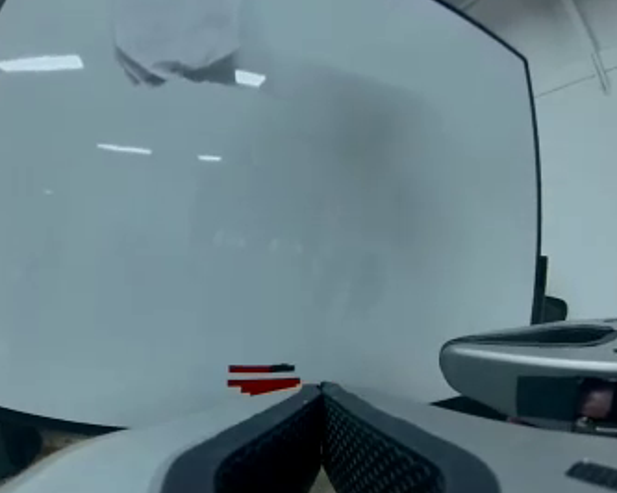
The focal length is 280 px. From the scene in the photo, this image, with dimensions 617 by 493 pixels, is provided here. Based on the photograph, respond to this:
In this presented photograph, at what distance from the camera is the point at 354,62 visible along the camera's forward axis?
42.9 cm

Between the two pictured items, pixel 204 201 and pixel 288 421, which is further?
pixel 204 201

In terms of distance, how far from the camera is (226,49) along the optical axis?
0.33 m

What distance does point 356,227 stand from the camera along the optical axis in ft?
1.41

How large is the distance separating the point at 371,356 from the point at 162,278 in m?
0.34

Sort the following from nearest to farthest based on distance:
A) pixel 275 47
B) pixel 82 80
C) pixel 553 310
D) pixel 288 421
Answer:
pixel 288 421
pixel 82 80
pixel 275 47
pixel 553 310

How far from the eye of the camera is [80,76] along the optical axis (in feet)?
0.97

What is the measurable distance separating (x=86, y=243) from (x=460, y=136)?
666mm

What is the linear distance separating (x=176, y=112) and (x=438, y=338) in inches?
22.58

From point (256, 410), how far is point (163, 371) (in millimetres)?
336

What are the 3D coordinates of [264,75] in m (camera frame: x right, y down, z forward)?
(-0.067, -0.260, 0.382)

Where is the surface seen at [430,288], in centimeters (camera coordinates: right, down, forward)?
(22.0, 7.5, 47.7)

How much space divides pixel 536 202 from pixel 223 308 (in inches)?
29.89

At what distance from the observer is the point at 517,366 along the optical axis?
93 millimetres

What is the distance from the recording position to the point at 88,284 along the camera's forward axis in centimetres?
31.2

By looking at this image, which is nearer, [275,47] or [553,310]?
[275,47]

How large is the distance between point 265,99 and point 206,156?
124 mm

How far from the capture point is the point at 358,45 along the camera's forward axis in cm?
43.2

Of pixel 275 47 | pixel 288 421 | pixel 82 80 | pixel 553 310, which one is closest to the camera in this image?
pixel 288 421

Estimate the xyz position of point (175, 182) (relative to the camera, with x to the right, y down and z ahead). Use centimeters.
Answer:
(-17.8, -8.5, 34.8)

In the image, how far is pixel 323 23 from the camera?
1.347 ft

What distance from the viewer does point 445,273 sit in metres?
0.49

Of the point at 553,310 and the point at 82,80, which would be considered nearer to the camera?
the point at 82,80
